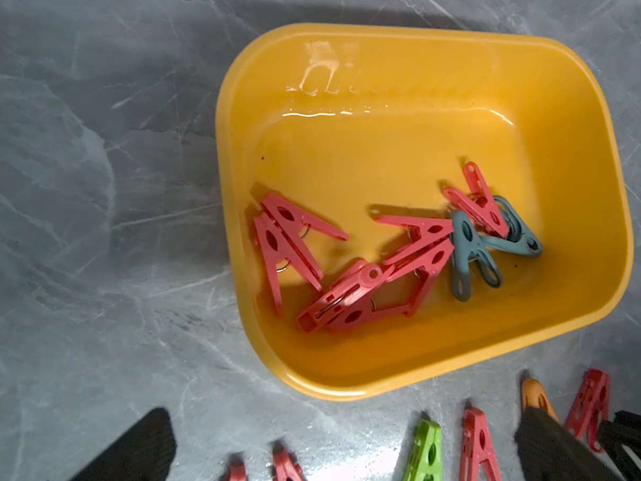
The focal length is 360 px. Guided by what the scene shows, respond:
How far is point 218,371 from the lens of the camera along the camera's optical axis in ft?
0.685

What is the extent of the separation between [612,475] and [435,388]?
0.604ft

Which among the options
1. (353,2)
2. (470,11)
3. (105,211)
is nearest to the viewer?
(105,211)

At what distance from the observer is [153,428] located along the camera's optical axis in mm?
92

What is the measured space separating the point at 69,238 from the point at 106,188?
0.030 metres

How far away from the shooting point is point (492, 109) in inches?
10.25

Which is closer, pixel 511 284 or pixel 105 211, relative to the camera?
pixel 105 211

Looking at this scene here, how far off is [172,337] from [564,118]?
0.281 metres

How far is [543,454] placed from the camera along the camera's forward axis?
0.081 m

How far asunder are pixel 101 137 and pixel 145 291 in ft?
0.268

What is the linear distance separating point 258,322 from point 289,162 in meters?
0.103

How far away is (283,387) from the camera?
0.711 feet

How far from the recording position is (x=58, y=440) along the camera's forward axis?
0.621ft

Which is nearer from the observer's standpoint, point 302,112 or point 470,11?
point 302,112

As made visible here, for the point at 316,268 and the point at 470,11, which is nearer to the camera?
the point at 316,268

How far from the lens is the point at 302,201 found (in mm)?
224

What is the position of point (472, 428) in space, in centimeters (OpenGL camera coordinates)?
(10.3, -11.8, -23.6)

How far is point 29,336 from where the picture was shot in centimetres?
19.0

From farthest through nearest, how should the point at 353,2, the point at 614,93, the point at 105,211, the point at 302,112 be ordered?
the point at 614,93 > the point at 353,2 > the point at 302,112 > the point at 105,211

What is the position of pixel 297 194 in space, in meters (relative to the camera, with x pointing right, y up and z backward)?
(-0.014, 0.027, -0.223)

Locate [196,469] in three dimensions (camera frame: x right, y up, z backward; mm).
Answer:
(-65, -113, -202)

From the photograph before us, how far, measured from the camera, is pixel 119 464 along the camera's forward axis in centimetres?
8.0

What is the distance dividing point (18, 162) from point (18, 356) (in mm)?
90
